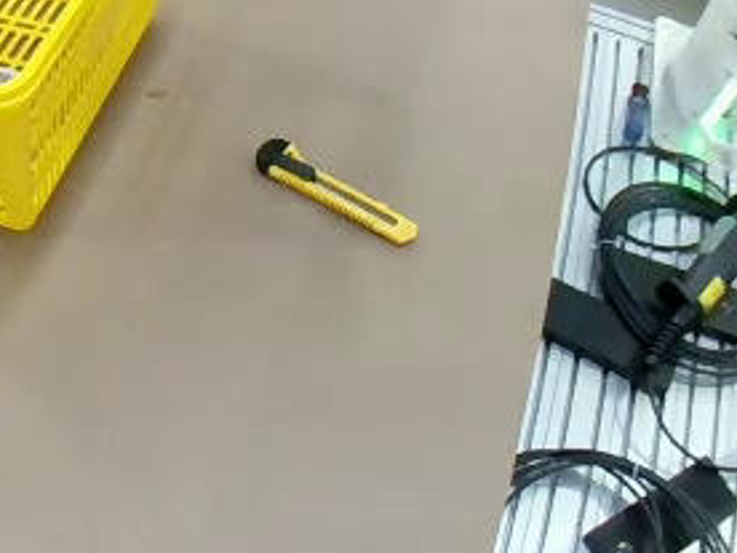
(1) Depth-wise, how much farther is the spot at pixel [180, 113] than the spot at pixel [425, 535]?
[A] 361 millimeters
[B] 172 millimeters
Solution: [B]
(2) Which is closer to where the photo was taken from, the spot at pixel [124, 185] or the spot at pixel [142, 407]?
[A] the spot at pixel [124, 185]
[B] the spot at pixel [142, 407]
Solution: [B]
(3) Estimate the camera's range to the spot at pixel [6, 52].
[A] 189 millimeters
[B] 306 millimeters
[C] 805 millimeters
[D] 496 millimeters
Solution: [C]
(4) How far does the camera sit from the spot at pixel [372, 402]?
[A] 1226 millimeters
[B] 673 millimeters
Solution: [B]
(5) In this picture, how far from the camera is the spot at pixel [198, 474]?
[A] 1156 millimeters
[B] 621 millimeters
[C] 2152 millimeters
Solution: [B]
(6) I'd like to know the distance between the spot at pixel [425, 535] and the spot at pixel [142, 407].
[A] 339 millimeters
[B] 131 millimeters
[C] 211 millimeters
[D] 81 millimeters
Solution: [C]
